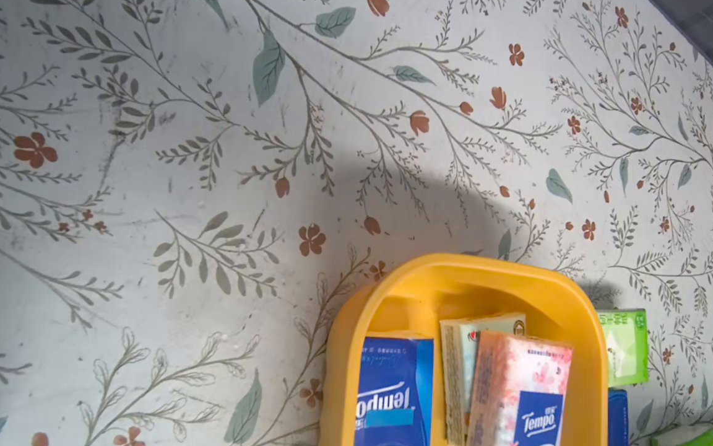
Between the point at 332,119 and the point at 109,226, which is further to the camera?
the point at 332,119

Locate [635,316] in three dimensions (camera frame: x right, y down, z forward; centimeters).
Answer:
(21.0, 6.6, 29.4)

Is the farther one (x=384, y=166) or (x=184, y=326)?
(x=384, y=166)

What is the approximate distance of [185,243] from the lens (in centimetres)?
20.7

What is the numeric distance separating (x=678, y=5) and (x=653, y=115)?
0.141 meters

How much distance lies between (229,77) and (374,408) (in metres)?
0.174

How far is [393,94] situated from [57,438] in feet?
0.775

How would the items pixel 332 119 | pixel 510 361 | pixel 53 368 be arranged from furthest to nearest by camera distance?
1. pixel 332 119
2. pixel 510 361
3. pixel 53 368

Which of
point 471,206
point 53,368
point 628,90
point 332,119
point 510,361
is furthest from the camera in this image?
point 628,90

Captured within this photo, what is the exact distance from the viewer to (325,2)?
0.257m

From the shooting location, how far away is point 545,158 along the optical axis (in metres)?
0.314

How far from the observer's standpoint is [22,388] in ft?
0.576

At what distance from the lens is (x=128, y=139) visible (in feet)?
0.673

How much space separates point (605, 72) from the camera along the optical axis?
358mm

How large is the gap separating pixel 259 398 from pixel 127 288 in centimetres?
7.9

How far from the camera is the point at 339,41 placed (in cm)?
25.7

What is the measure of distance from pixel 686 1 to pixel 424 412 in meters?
0.481

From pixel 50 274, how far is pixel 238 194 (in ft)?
0.281

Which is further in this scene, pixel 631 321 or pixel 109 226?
pixel 631 321

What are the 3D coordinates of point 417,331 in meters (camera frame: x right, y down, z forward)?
(0.038, 0.062, 0.246)

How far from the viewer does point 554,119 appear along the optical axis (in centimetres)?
32.3

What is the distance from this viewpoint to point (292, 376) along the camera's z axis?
21.7 cm

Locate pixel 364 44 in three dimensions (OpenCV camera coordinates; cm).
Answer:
(0.6, -10.0, 26.4)
